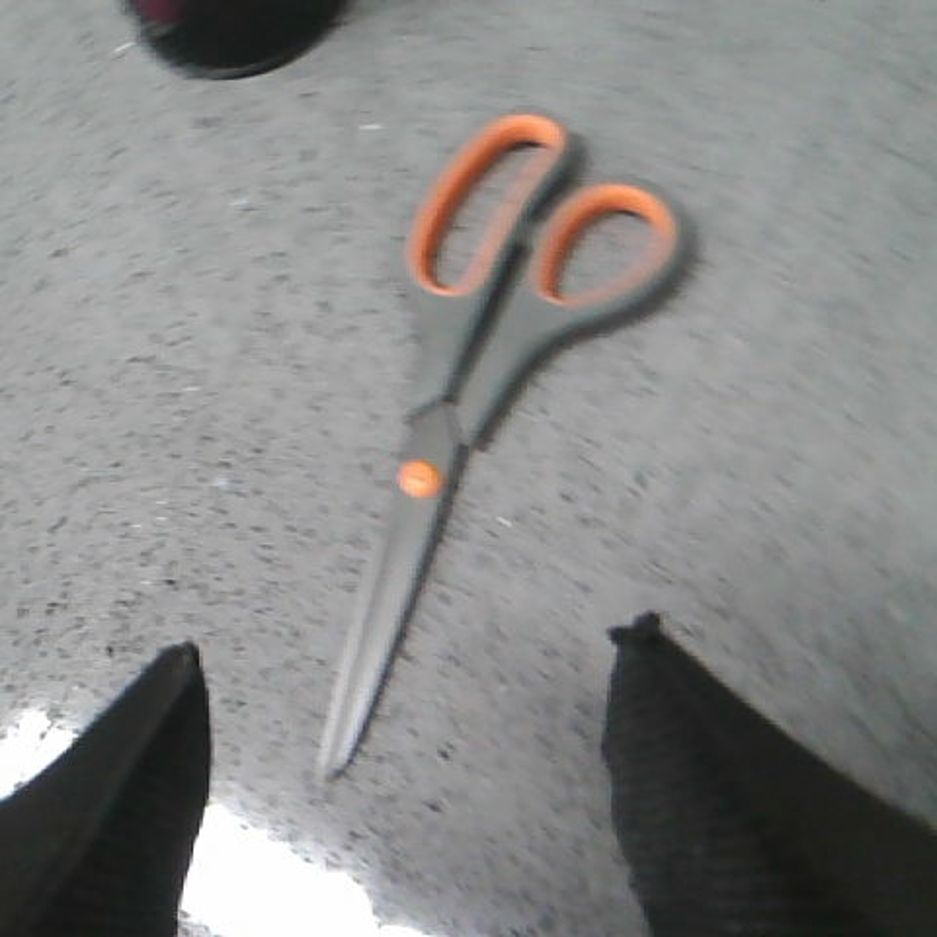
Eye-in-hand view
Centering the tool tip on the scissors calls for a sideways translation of 2.4 cm right.
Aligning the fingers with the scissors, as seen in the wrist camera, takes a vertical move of 0.8 cm up.
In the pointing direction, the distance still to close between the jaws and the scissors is 17.2 cm.
